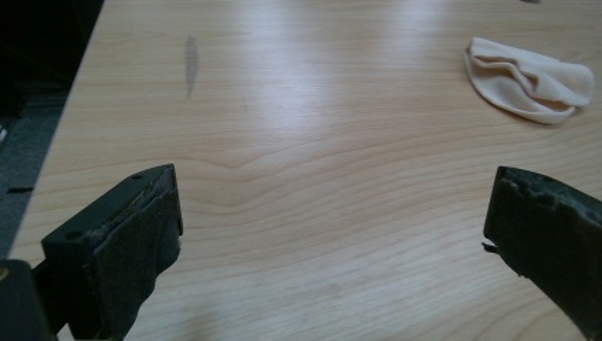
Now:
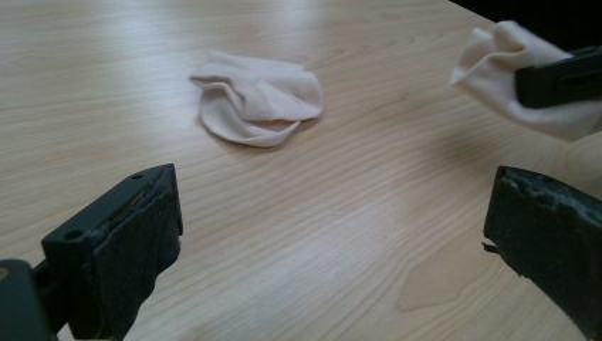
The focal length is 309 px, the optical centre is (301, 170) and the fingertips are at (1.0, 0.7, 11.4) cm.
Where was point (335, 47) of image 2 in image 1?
[569, 49]
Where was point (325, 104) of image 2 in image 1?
[593, 96]
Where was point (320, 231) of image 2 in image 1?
out of view
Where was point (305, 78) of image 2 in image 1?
[579, 70]
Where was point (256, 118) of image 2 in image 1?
[543, 97]
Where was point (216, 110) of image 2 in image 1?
[495, 85]
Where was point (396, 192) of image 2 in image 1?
out of view
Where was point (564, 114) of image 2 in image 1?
out of view
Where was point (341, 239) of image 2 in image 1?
out of view
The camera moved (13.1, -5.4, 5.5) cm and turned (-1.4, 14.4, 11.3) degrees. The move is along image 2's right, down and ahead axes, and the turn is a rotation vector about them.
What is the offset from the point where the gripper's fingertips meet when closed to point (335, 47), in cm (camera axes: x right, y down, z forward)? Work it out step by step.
In image 1: (569, 49)
Lens distortion: small
Corrected for the turn = (569, 49) rotated by (1.4, -14.4, -11.3) degrees = (434, 23)
Shift in x = 434 - 335 = 99 px
Pixels from centre = 434 - 301 = 133 px
Depth = (focal length * move right - pixels from centre * move ahead) / shift = (309 * 13.1 - 133 * 5.5) / 99 = (4047.9 - 731.5) / 99 = 3316.4 / 99 = 33.5 cm
Right of the camera = (x - centre x) * depth / focal length = (335 - 301) * 33.5 / 309 = 3.7 cm
Down from the camera = (y - centre y) * depth / focal length = (47 - 170) * 33.5 / 309 = -13.3 cm
Offset = (right, down, depth) - fingertips = (3.7, -13.3, 33.5) - (1.0, 0.7, 11.4) = (2.7, -14.0, 22.1) cm
Between the fingers? no
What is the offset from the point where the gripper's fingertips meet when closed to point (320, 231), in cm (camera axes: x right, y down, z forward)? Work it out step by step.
In image 1: out of view, so can't triangulate
Estimated depth: about 16.7 cm
Right of the camera = (x - centre x) * depth / focal length = (320 - 301) * 16.7 / 309 = 1.0 cm
Down from the camera = (y - centre y) * depth / focal length = (231 - 170) * 16.7 / 309 = 3.3 cm
Offset = (right, down, depth) - fingertips = (1.0, 3.3, 16.7) - (1.0, 0.7, 11.4) = (0.0, 2.6, 5.3) cm
Between the fingers? no
